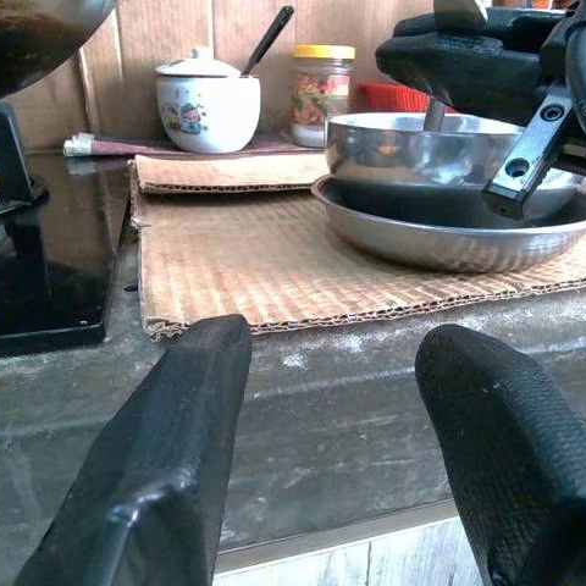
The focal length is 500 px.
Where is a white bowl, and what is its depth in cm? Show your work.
Pixel: (209, 115)
Edge pixels: (160, 114), (258, 115)
Span in pixels = sqrt((258 - 160)**2 + (115 - 114)**2) = 98 px
True span ~ 11.0 cm
Distance from the camera = focal length * true span / span in pixels = 500 * 11.0 / 98 = 56.1 cm
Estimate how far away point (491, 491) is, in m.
0.068
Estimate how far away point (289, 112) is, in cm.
67.6
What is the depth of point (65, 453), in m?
0.156
